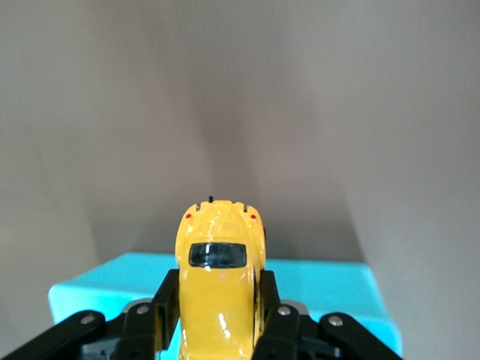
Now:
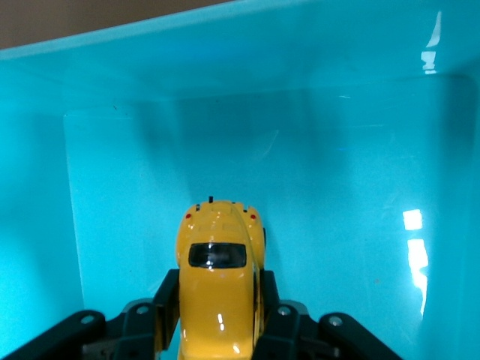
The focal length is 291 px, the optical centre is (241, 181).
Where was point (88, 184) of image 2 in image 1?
hidden
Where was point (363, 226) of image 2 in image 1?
hidden
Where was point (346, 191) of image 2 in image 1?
hidden
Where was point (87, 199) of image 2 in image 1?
hidden
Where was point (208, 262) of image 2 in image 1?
moved
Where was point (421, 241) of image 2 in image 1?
hidden
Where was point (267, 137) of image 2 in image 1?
hidden
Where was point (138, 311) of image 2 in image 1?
on the gripper
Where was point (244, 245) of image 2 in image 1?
moved
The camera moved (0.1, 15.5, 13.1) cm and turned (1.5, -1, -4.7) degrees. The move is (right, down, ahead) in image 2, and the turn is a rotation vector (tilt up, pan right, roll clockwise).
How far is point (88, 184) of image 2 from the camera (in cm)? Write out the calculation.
In image 1: hidden, so can't triangulate
Depth by eye ≈ 25.6 cm
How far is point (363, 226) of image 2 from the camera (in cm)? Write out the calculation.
In image 1: hidden, so can't triangulate
Depth by eye ≈ 18.3 cm
